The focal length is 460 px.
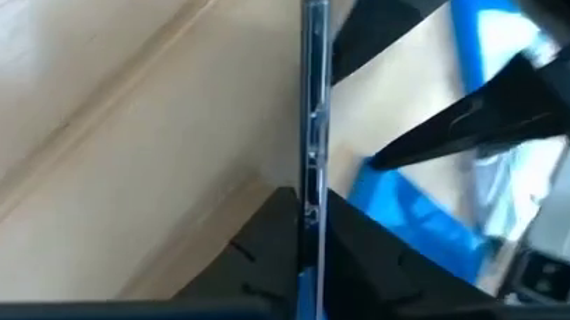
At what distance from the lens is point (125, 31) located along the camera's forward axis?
14.0 cm

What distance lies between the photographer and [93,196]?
14.5 centimetres

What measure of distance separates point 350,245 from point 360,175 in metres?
0.17

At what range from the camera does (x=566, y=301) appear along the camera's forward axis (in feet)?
1.30

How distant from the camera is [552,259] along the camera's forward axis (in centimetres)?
41.6

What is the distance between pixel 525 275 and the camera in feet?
1.37

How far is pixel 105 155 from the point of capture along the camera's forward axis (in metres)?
0.14

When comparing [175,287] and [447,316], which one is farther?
[175,287]

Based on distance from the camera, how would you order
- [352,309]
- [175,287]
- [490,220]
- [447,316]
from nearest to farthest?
[447,316] → [352,309] → [175,287] → [490,220]

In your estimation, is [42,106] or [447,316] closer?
[447,316]

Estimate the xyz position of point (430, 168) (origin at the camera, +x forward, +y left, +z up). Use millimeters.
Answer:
(294, -93, -5)

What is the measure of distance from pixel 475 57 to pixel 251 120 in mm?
186

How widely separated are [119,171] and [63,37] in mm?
46

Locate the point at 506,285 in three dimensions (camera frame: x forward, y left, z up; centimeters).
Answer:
(42.1, -19.8, -11.3)

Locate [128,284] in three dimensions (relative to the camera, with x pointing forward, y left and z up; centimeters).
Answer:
(16.1, 5.6, -4.4)

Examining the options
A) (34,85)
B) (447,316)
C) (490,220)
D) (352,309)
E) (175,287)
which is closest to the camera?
(447,316)

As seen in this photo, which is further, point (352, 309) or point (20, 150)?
point (20, 150)

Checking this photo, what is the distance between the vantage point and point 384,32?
19.6cm

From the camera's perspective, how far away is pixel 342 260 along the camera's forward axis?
78 mm

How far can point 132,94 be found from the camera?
0.481ft

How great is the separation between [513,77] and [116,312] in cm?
14.6

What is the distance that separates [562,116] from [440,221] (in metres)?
0.17

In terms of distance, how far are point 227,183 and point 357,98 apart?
0.09 meters
